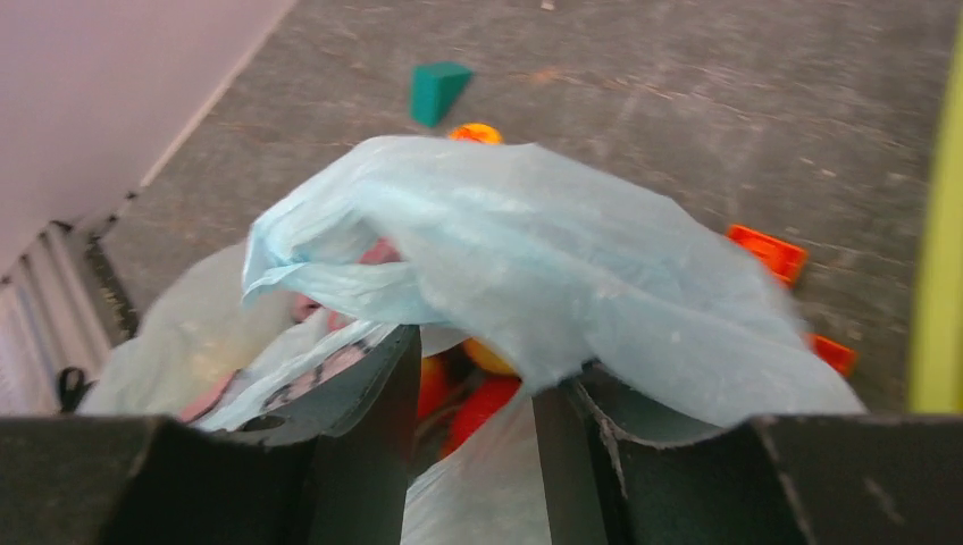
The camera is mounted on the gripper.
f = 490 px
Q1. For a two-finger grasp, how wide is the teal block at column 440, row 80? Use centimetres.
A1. Something like 3 cm.

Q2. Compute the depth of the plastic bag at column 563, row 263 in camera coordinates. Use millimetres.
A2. It's roughly 107 mm from the lens.

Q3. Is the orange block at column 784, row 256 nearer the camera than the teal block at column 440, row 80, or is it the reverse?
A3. Pretty sure it's the orange block.

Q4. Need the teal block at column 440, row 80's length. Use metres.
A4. 0.05 m.

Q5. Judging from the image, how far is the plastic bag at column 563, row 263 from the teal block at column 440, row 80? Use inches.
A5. Roughly 10 in.

